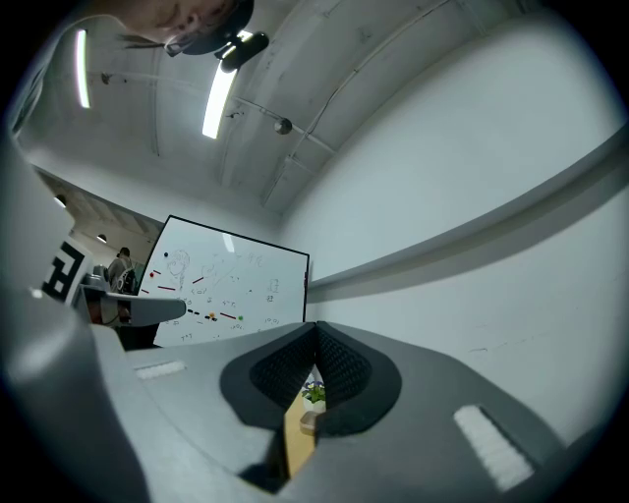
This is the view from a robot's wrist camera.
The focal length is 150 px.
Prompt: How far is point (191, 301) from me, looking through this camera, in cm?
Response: 72.1 cm

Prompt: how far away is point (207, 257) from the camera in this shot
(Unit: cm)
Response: 87.4 cm

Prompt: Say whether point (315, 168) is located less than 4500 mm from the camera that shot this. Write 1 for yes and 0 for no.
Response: 1

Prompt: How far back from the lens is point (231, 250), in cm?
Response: 98.0 cm

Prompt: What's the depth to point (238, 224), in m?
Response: 2.333 m

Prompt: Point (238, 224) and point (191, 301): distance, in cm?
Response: 185.7 cm

